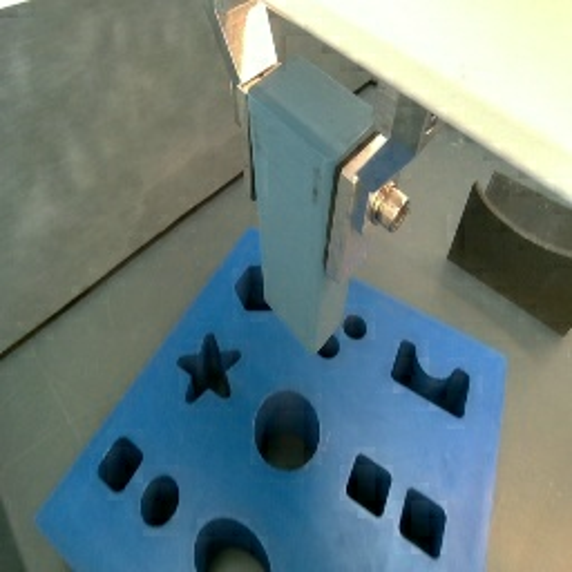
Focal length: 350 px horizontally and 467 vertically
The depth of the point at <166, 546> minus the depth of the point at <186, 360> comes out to -2.7 inches.
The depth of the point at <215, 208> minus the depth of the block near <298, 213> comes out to 11.3 inches.
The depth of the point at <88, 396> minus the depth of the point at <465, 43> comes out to 8.9 inches.
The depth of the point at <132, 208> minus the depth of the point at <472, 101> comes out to 12.2 inches.
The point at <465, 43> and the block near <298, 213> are 3.1 inches apart.
